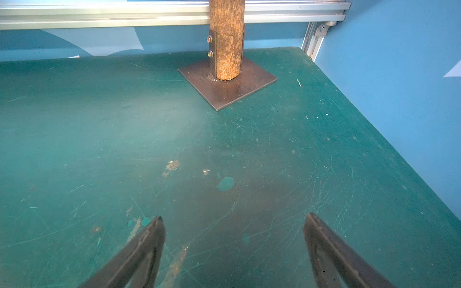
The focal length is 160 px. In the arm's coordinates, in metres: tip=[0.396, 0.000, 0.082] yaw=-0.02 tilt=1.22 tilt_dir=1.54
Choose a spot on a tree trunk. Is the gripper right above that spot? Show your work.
Tree trunk: at (227, 45)
Where the gripper would land: (228, 252)
Offset right in the picture ≈ -0.010 m
Offset up in the picture ≈ 0.259 m
Picture right, in the arm's axes = (cos(yaw), sin(yaw)) = (cos(-0.02), sin(-0.02)) = (1.000, -0.020)
Picture up, in the arm's axes = (-sin(yaw), cos(yaw)) = (0.020, 1.000)
Move = offset right × picture right + offset up × picture up = -0.010 × (1.000, -0.020) + 0.259 × (0.020, 1.000) = (-0.005, 0.259) m
Goal = tip + move = (0.396, 0.000) + (-0.005, 0.259) = (0.391, 0.259) m
Distance to move = √((-0.005)² + 0.259²) = 0.259 m
Lined up (within 0.02 m)? 0.259 ≥ 0.02, so no
